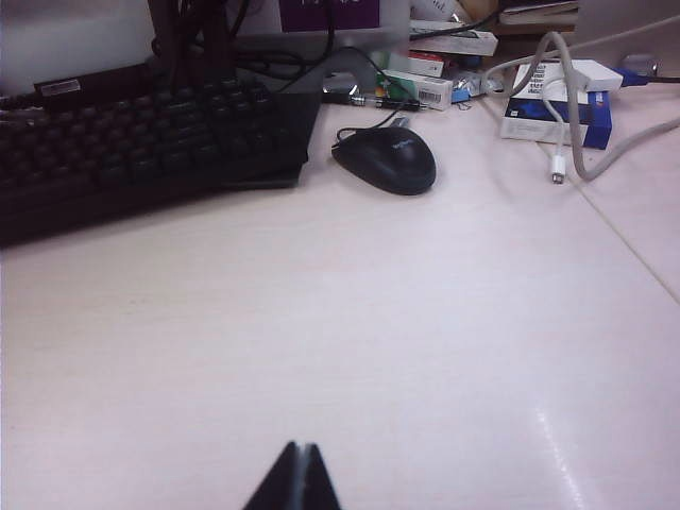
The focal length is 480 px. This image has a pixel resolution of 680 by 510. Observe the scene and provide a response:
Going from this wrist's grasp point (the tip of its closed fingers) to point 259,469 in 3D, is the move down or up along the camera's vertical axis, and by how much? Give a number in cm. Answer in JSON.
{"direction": "down", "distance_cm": 5.9}

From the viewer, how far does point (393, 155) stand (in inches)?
15.61

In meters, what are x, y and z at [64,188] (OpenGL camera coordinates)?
(-0.211, 0.050, -0.360)

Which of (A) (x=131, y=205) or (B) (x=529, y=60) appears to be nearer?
(A) (x=131, y=205)

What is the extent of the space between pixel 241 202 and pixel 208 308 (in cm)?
12.8

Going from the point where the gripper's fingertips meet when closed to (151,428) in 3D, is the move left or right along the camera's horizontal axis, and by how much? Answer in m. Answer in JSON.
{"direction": "left", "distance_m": 0.088}

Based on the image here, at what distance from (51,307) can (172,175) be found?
129 mm

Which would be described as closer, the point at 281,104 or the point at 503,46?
the point at 281,104

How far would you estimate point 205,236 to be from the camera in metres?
0.368

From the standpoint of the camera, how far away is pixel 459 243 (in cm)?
34.6

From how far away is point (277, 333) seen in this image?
0.937 ft

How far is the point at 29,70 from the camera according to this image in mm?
571

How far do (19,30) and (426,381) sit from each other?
60.0 centimetres

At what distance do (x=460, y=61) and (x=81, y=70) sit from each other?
462 millimetres

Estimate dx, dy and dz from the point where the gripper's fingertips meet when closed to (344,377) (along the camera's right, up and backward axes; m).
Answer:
(0.007, -0.027, -0.163)

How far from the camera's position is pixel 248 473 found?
0.218 meters

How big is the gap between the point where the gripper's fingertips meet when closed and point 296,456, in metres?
0.141

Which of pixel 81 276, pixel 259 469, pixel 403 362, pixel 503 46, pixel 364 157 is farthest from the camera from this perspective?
pixel 503 46

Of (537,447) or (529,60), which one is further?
(529,60)

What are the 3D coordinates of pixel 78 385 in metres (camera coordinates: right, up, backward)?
(-0.146, -0.070, -0.262)

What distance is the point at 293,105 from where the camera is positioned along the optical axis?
0.547m

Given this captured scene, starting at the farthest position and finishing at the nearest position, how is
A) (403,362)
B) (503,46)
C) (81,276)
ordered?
(503,46), (81,276), (403,362)

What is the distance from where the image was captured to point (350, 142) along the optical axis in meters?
0.430

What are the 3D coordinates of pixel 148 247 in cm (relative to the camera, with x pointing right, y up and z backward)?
(-14.9, 0.7, -36.0)

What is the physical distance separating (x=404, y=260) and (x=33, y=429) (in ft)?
0.762

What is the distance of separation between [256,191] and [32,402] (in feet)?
0.748

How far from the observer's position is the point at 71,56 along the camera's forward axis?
0.564m
